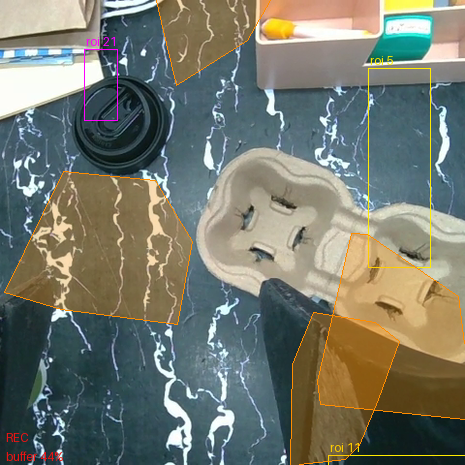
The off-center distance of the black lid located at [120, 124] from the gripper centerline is 38 millimeters to the left.
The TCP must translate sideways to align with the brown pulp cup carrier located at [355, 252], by 137 millimeters to the right.
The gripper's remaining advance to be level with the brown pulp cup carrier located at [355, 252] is 99 millimeters.
